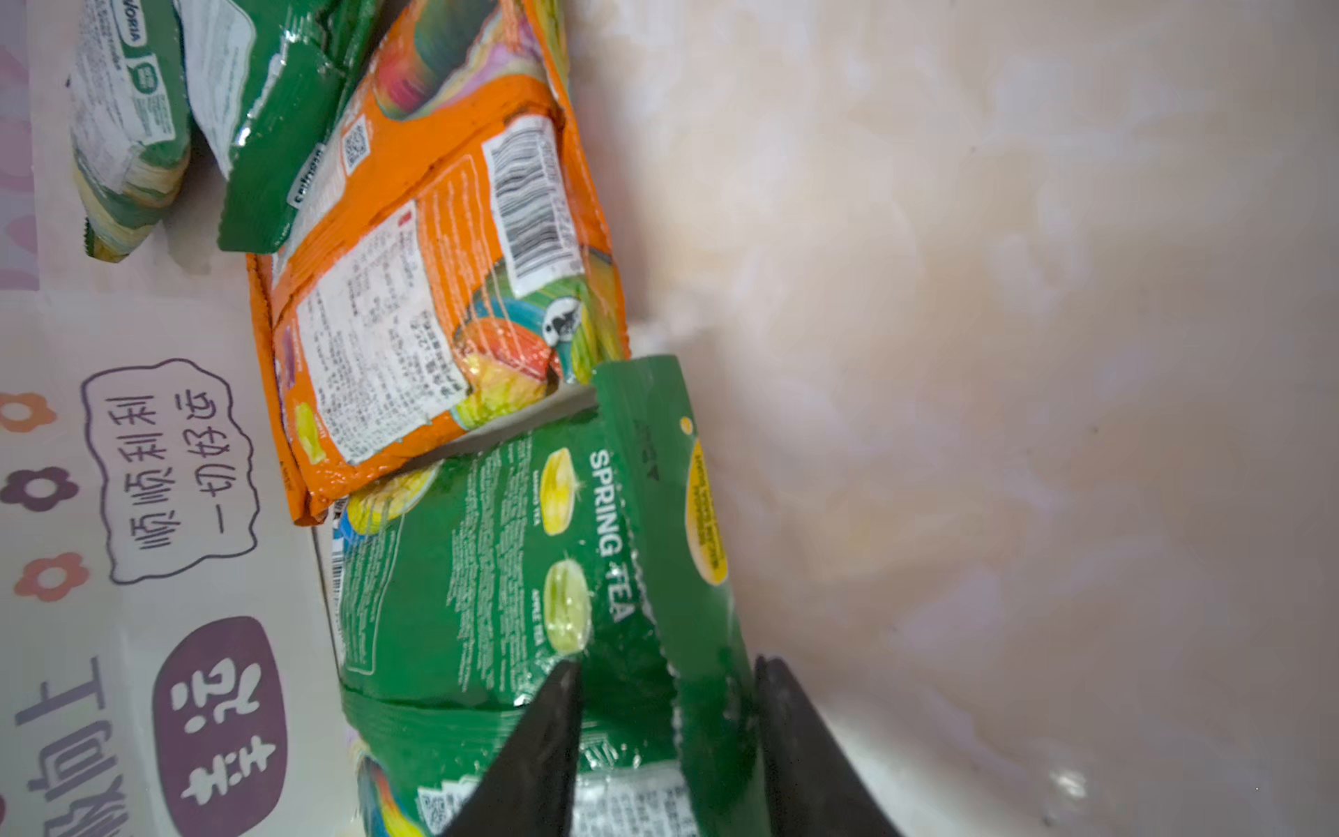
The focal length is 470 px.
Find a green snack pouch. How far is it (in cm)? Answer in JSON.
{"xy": [527, 553], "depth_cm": 11.0}
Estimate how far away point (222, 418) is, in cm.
18.2
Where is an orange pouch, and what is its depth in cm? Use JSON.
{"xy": [439, 294], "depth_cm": 11.2}
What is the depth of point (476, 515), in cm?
12.6
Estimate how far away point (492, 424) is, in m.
0.139
